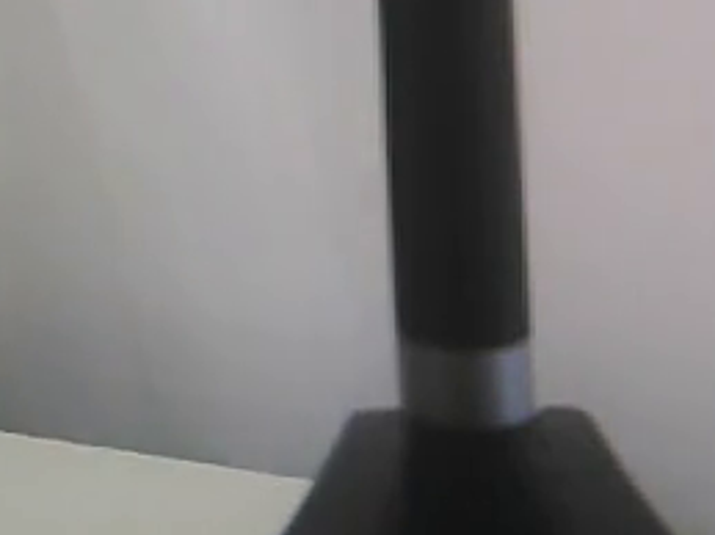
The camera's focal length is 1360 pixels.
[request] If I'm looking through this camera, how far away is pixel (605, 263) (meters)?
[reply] 0.698 m or so.
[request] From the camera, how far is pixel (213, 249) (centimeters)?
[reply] About 87.1 cm from the camera.
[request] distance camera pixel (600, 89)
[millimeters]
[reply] Approximately 661 mm.
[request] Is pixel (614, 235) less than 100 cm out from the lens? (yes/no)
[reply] yes
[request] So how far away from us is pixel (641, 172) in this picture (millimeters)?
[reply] I'd estimate 665 mm.
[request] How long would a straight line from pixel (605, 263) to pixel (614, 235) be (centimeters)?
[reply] Approximately 1.7 cm.
